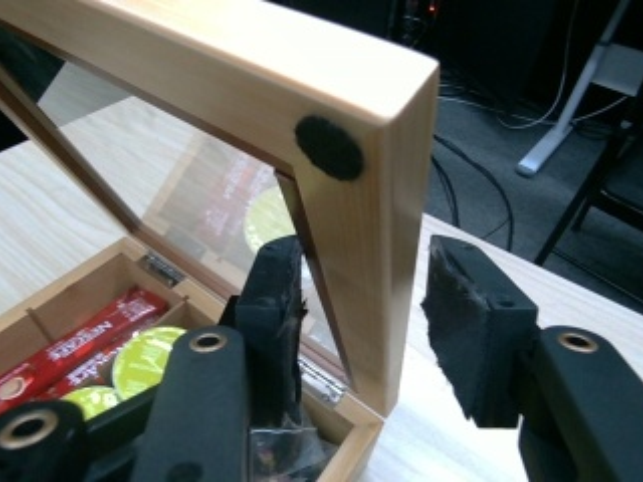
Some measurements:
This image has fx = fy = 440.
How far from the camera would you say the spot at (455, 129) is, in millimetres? 1802 millimetres
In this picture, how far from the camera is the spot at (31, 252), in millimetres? 411 millimetres
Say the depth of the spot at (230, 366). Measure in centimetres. 6.2 centimetres
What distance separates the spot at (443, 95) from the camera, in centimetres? 199.9 centimetres
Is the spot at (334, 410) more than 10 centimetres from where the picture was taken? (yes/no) Yes
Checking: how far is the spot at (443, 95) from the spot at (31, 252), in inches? 75.5 inches
